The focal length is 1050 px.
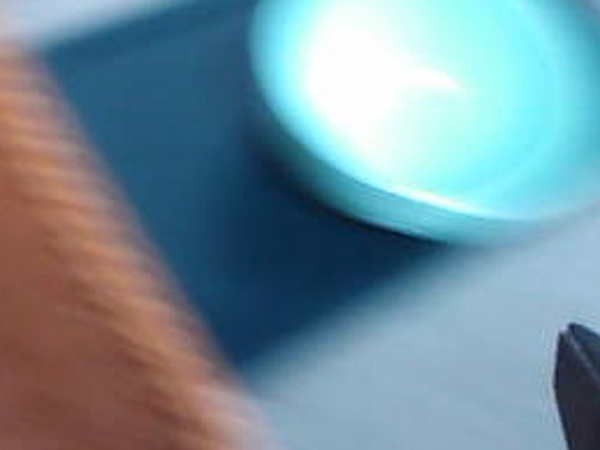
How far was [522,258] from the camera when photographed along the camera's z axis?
16.54 inches

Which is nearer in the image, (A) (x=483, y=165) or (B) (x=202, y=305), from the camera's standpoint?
(B) (x=202, y=305)

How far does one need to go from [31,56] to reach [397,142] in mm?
150

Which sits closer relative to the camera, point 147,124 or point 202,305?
point 202,305

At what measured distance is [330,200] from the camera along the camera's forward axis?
40.9 cm

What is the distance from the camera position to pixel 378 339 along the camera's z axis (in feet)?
1.268

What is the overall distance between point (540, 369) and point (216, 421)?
0.153 m

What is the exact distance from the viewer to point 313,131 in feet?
1.249

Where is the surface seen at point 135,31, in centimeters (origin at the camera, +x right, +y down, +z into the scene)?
(-6.8, -8.0, 42.9)

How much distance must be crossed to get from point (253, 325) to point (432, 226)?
71mm

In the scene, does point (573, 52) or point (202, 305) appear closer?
point (202, 305)

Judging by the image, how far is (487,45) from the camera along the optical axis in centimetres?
43.4

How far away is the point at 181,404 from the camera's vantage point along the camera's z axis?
11.59 inches

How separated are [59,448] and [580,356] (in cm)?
24.3

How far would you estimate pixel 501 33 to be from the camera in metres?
0.431

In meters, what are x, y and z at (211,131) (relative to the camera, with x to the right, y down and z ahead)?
(-0.035, -0.037, 0.412)

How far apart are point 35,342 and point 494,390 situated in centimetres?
16.3

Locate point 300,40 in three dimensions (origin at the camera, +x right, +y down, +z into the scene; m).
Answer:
(0.000, -0.071, 0.399)

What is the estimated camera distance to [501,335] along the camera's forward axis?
40.0 centimetres

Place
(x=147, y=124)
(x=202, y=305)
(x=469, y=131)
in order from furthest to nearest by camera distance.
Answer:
(x=469, y=131) > (x=147, y=124) > (x=202, y=305)

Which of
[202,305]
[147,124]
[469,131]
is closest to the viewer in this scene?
[202,305]

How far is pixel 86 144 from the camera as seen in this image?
39.4cm

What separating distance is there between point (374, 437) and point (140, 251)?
0.103 m
